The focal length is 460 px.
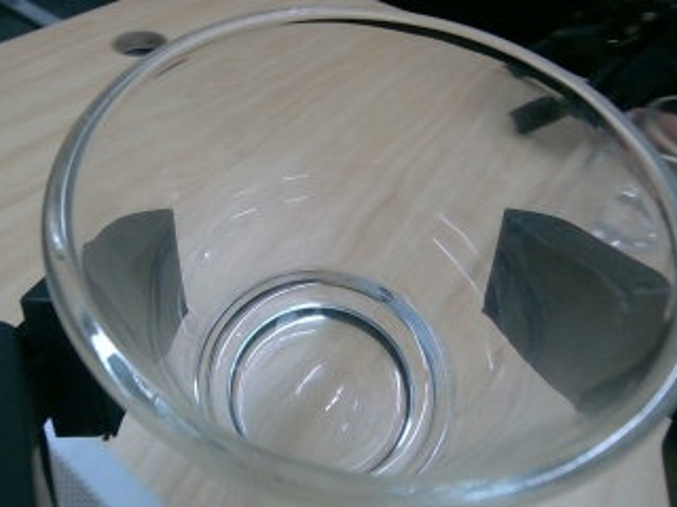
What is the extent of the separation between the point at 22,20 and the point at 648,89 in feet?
7.138

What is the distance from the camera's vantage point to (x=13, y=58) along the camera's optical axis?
1.209 ft

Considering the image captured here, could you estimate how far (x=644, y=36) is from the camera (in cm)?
32.8

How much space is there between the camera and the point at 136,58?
390mm

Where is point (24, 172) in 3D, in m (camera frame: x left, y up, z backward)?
(0.210, 0.054, -0.291)

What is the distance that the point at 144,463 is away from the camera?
0.193 meters

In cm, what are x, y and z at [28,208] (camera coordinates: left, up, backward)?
(19.3, 2.8, -27.2)

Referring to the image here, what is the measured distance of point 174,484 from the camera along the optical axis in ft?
0.621

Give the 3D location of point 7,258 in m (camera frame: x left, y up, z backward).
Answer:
(0.189, -0.003, -0.247)

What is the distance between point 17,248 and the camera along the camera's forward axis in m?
0.253

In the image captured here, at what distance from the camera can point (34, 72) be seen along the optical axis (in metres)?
0.360

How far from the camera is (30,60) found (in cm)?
37.0

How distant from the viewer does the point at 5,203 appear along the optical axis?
272mm
